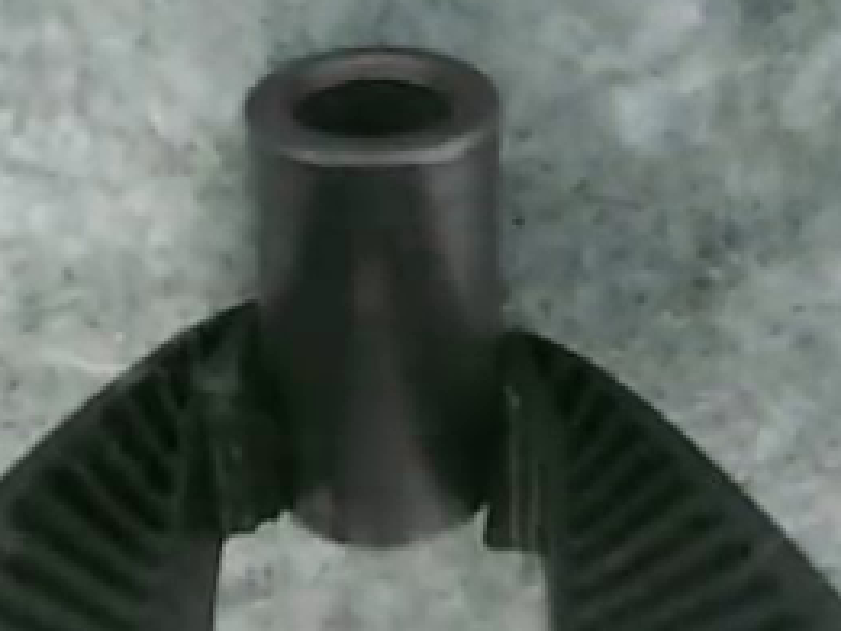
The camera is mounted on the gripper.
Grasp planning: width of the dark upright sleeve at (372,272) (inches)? ~0.7 in.
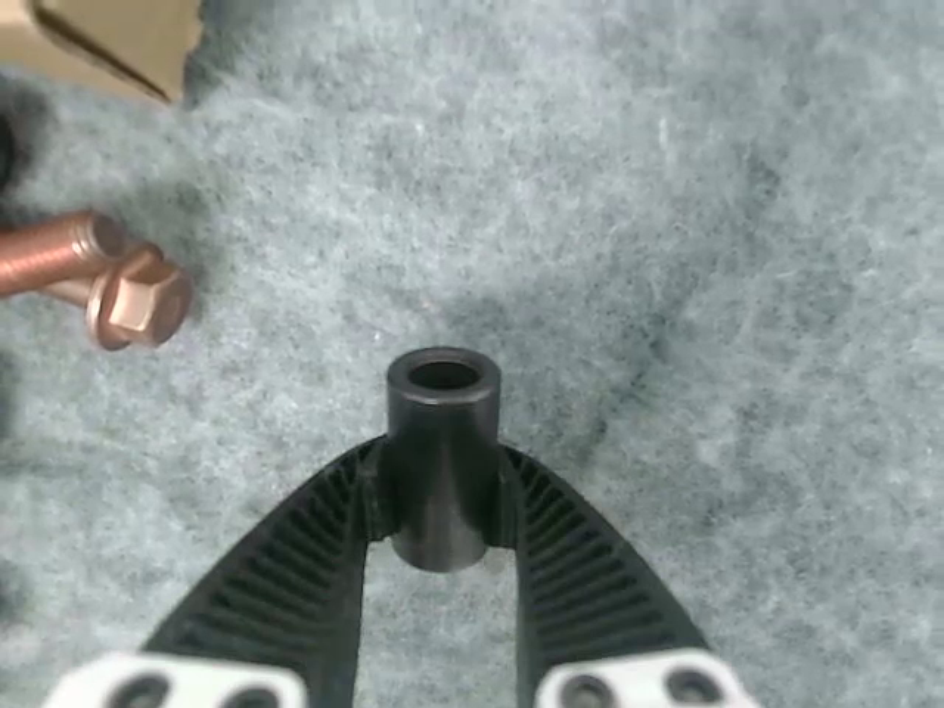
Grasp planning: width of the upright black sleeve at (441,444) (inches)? ~0.8 in.
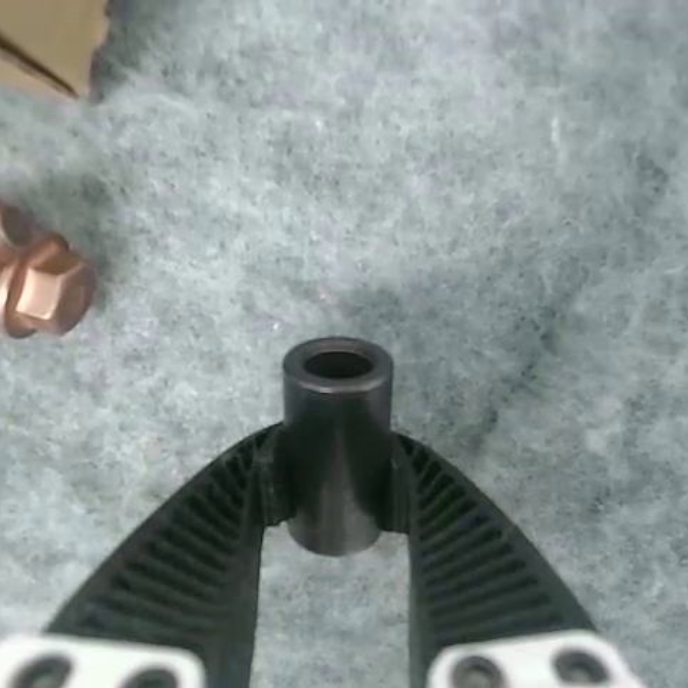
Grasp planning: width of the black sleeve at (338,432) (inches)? ~0.7 in.
